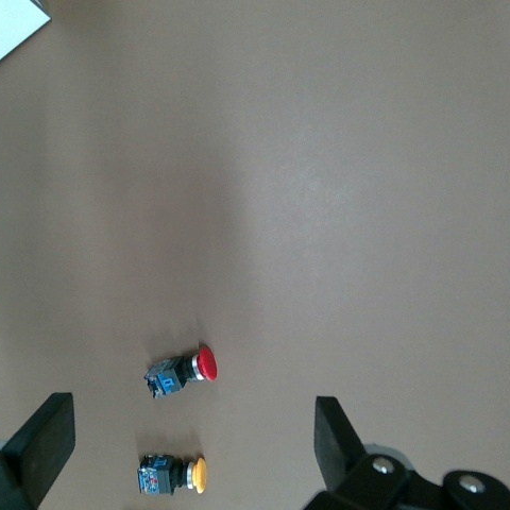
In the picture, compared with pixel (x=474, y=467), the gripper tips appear higher.
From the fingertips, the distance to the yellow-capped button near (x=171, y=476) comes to 400 millimetres.
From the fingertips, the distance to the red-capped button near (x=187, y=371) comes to 317 millimetres.
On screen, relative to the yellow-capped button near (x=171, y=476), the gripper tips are higher.
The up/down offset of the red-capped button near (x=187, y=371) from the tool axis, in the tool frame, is 106 millimetres down.
